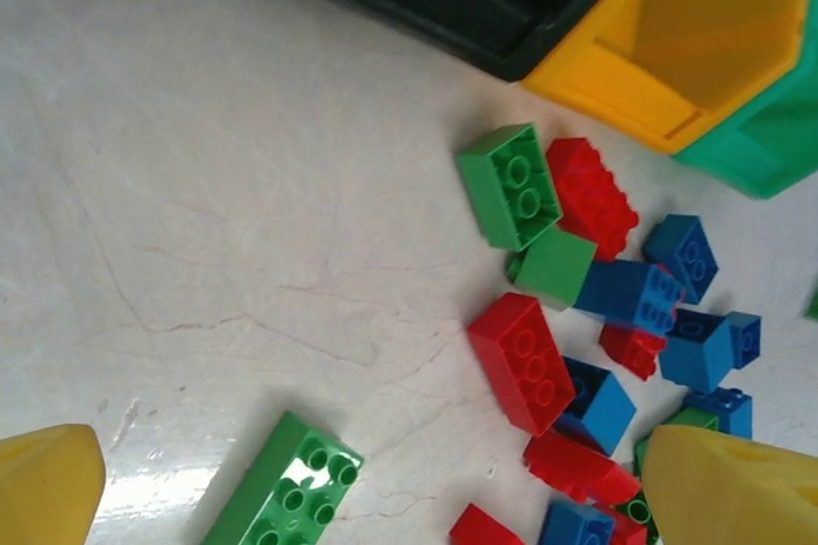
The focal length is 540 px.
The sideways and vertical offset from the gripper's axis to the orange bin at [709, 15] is 17.4 centimeters right and 6.0 centimeters up.
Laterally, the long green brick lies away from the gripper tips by 3.3 centimeters left.
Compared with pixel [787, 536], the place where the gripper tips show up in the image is higher.
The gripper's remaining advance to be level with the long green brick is 6.5 centimeters.
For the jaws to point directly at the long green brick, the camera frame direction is down.
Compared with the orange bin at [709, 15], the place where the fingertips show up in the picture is lower.
